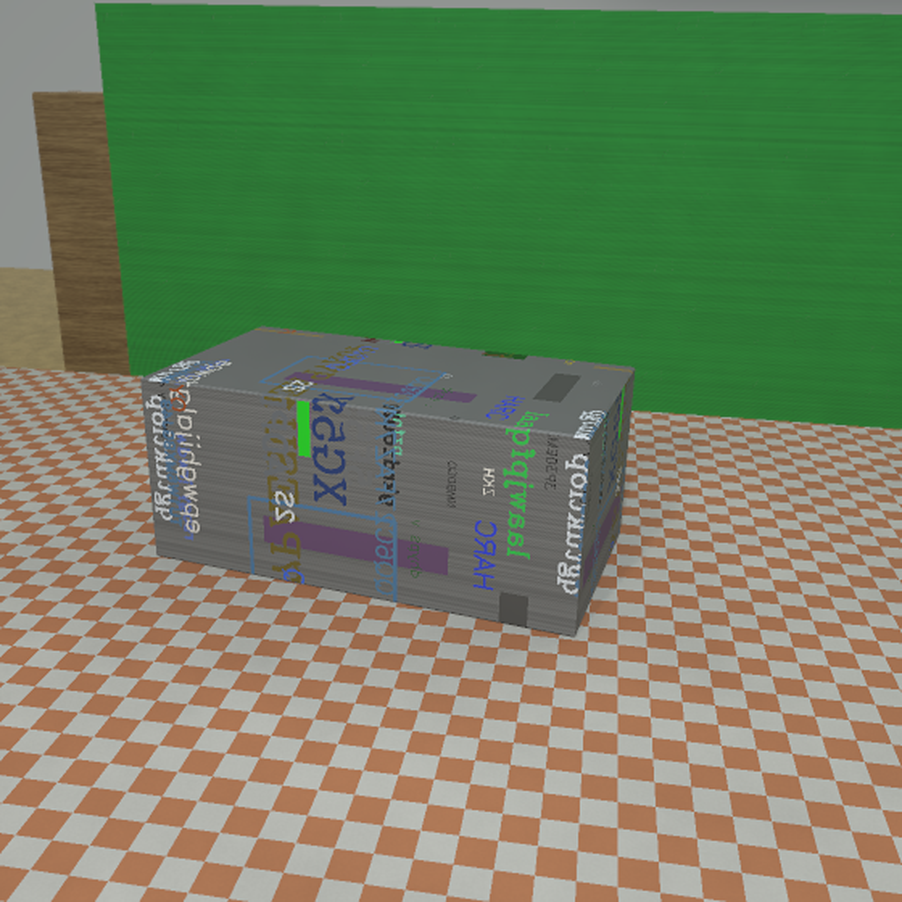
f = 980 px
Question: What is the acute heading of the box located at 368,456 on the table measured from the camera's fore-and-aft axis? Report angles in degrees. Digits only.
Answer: 71

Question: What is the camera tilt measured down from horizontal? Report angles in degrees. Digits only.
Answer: 21

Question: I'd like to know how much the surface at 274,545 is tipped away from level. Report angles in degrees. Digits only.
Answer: 90

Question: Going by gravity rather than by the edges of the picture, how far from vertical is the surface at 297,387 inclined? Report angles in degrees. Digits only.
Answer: 90

